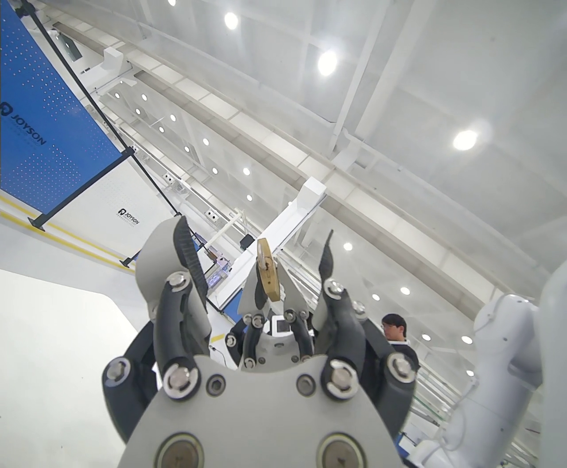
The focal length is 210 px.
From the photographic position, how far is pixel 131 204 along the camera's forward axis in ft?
8.542

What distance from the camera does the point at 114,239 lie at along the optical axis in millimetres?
2740

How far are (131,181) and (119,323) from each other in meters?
2.378

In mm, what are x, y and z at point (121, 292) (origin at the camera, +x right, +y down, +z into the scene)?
(-1624, 617, 2286)

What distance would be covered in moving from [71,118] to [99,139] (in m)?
0.284

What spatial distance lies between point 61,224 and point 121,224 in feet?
2.167

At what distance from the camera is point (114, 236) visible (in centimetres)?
271.2

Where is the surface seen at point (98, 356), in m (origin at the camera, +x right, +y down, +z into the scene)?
(-0.319, 0.224, 0.375)

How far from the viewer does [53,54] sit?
125.4cm

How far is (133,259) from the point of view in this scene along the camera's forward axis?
3.302m

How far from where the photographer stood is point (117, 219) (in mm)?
2578

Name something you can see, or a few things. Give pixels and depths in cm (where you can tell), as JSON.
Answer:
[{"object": "lock", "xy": [267, 274]}, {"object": "desk", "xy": [44, 332], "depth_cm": 31.2}]

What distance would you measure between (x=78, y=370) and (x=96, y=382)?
3.4 centimetres

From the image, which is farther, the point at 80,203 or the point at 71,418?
the point at 80,203

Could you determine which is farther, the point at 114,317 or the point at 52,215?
the point at 52,215

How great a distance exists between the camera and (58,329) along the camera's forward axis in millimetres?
341

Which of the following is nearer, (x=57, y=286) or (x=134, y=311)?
(x=57, y=286)

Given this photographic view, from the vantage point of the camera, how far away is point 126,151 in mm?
2131
